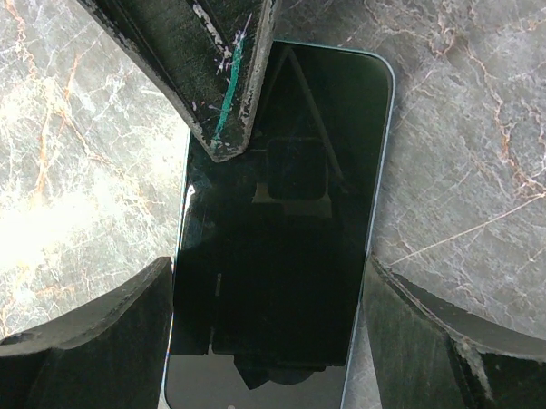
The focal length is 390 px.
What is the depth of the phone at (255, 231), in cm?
15.7
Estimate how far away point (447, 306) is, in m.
0.096
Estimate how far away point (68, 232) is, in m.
0.191
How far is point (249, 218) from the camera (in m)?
0.157
